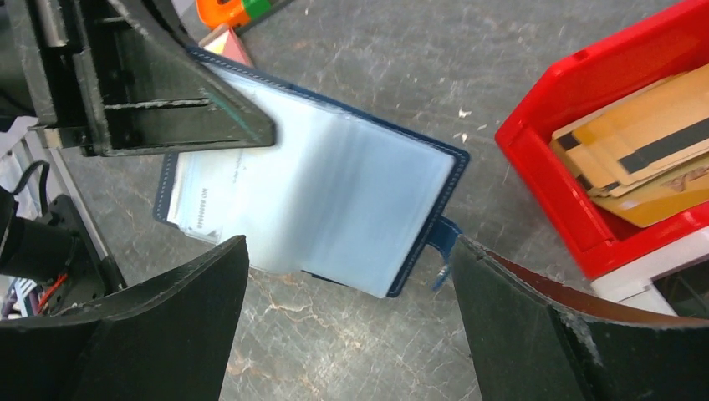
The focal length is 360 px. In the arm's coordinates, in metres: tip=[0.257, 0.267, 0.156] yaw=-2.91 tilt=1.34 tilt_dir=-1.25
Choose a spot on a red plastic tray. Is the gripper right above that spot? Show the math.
Red plastic tray: pixel (658, 49)
Going straight down, the gripper lands at: (393, 281)
Error right in the image ≈ 0.177 m
Error up in the image ≈ 0.138 m
Image right, in the arm's axes = (cos(yaw), sin(yaw)) = (cos(-2.91), sin(-2.91)) = (-0.973, -0.230)
Image up, in the arm's axes = (-sin(yaw), cos(yaw)) = (0.230, -0.973)
Move = error right × image right + error up × image up = 0.177 × (-0.973, -0.230) + 0.138 × (0.230, -0.973) = (-0.140, -0.175) m
New position = tip + move = (0.257, 0.267) + (-0.140, -0.175) = (0.117, 0.092) m
Distance to move = √((-0.140)² + (-0.175)²) = 0.224 m
Lined up (within 0.02 m)? 0.224 ≥ 0.02, so no
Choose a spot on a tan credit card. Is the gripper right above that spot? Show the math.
Tan credit card: pixel (678, 190)
Going straight down, the gripper lands at: (393, 281)
Error right in the image ≈ 0.172 m
Error up in the image ≈ 0.053 m
Image right, in the arm's axes = (cos(yaw), sin(yaw)) = (cos(-2.91), sin(-2.91)) = (-0.973, -0.230)
Image up, in the arm's axes = (-sin(yaw), cos(yaw)) = (0.230, -0.973)
Move = error right × image right + error up × image up = 0.172 × (-0.973, -0.230) + 0.053 × (0.230, -0.973) = (-0.155, -0.091) m
New position = tip + move = (0.257, 0.267) + (-0.155, -0.091) = (0.102, 0.176) m
Distance to move = √((-0.155)² + (-0.091)²) = 0.180 m
Lined up (within 0.02 m)? 0.180 ≥ 0.02, so no
